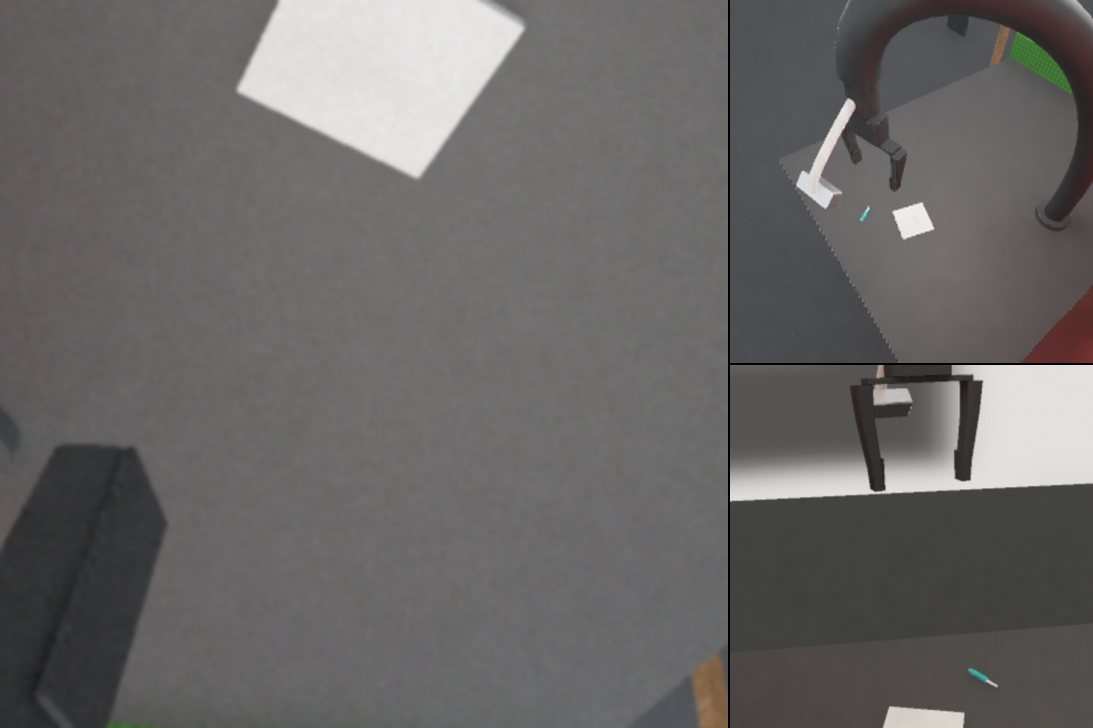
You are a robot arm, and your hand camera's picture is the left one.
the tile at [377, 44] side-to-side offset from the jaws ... 3.8 centimeters to the left
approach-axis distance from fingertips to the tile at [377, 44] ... 25.2 centimeters
